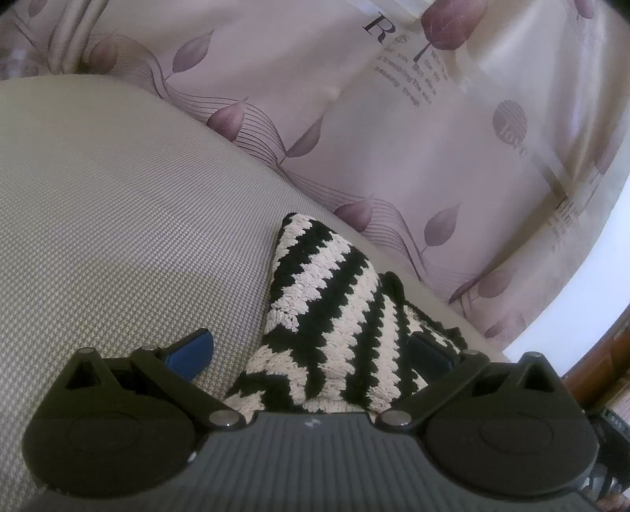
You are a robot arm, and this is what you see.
Out of pixel [169, 82] and pixel [442, 357], which one is the farther away?
[a] pixel [169, 82] [b] pixel [442, 357]
a
distance from camera to pixel [356, 416]?
[a] 3.6 centimeters [b] 10.4 centimeters [c] 6.2 centimeters
c
Which is farther from the spot the photo was taken from, pixel [430, 78] or pixel [154, 156]?
[a] pixel [154, 156] [b] pixel [430, 78]
b
Say the depth of pixel [419, 56].
[a] 30.4 centimeters [b] 61.5 centimeters [c] 15.1 centimeters
a
How far away does pixel [297, 151] sit from the point where this was shot?
[a] 42.9 centimeters [b] 117.5 centimeters [c] 71.0 centimeters [d] 194.4 centimeters
a
What's the length of the vector from pixel [419, 56] to pixel [430, 78]?
[a] 9.2 centimeters [b] 4.6 centimeters
b
